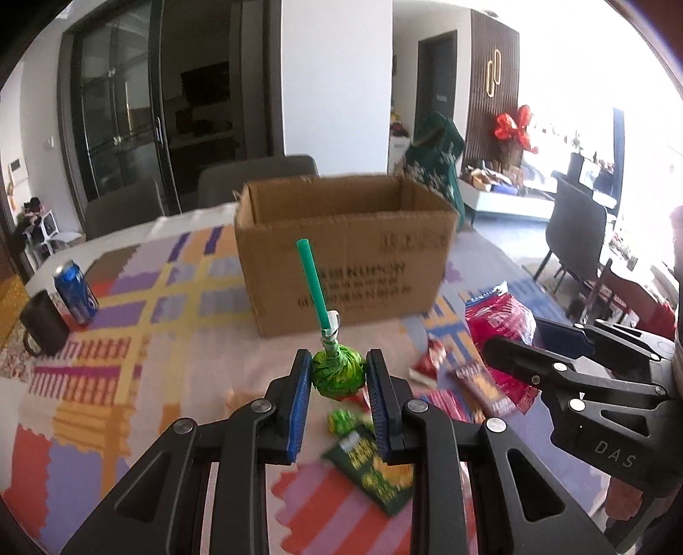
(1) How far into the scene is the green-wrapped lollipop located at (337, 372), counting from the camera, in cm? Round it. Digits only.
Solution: 11
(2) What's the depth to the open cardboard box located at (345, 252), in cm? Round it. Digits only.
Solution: 25
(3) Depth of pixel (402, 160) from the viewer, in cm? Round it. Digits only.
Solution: 44
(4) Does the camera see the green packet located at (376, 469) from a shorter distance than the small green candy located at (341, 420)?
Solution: Yes
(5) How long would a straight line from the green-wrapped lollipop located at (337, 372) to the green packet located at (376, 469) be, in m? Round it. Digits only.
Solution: 0.15
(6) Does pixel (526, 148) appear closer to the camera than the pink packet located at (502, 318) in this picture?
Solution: No
